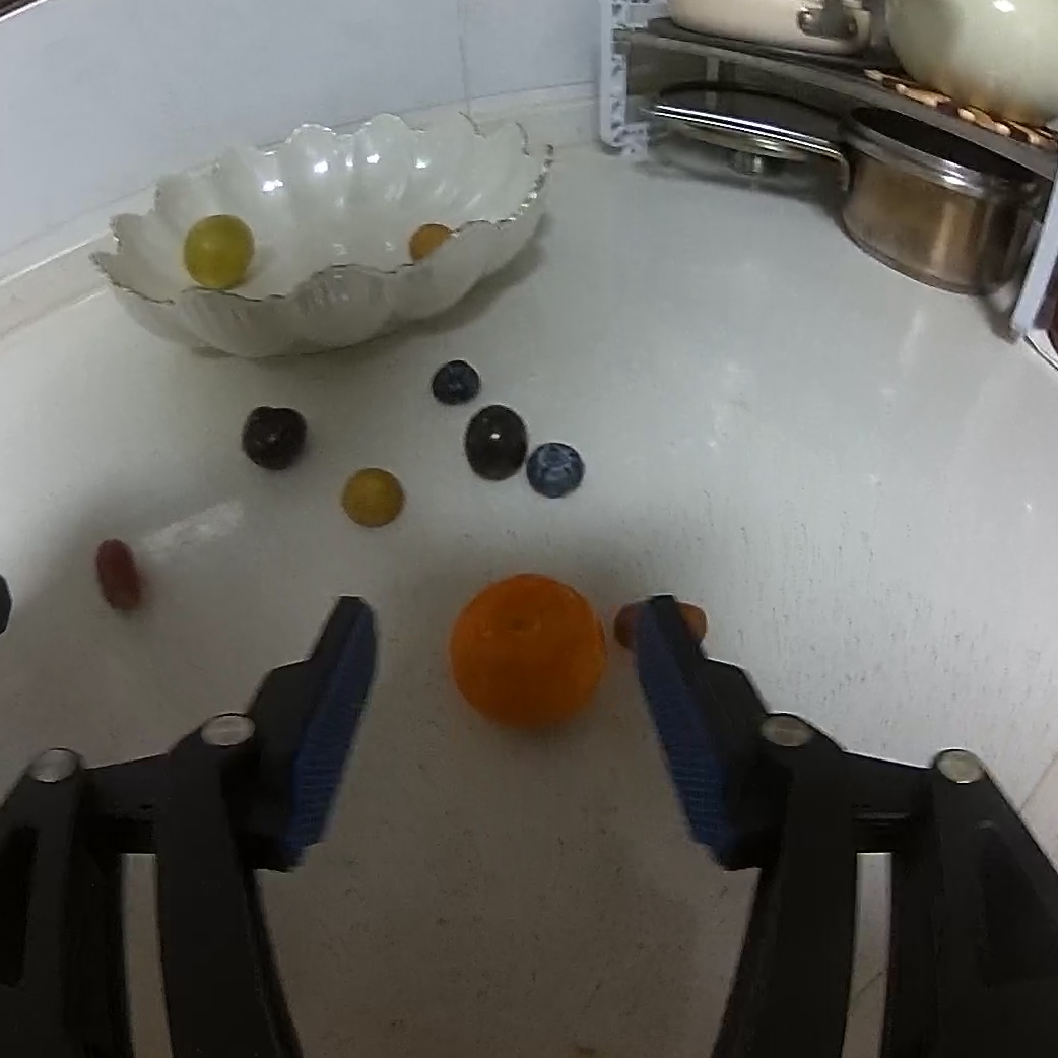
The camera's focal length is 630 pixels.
> Starting at the orange at (527, 643) in the picture, which horizontal direction leads away from the green fruit at (217, 254), right or left? Format: JSON
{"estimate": "right"}
> Scanning the photo bottom row first and moving up, which gets encountered earlier, the orange at (527, 643) or the green fruit at (217, 254)? Format: JSON
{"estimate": "the orange"}
> Would the green fruit at (217, 254) need a longer hook than the orange at (527, 643) to pull it in to the camera? Format: JSON
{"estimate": "yes"}
